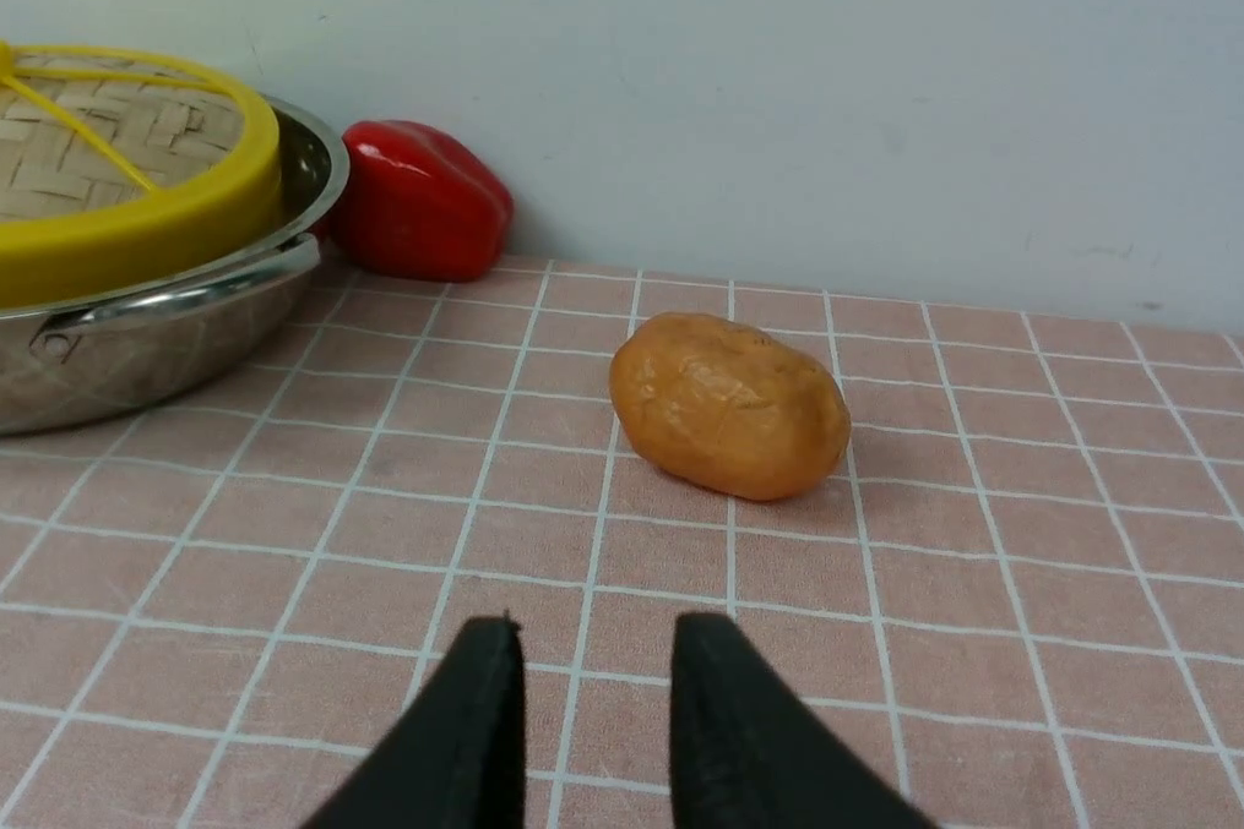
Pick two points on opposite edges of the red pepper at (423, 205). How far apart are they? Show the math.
True span ≈ 7.5 cm
Opposite edges: (413, 278), (434, 129)
Span in pixels = √((434 - 413)² + (278 - 129)²) = 150 px
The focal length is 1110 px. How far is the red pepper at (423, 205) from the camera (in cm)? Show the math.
Depth = focal length × true span / span in pixels = 1110 × 7.5 / 150 = 55.5 cm
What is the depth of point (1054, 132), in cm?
51.4
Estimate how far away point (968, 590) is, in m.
0.38
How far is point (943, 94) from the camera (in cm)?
51.4
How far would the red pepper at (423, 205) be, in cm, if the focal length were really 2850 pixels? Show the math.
Depth = focal length × true span / span in pixels = 2850 × 7.5 / 150 = 142.5 cm
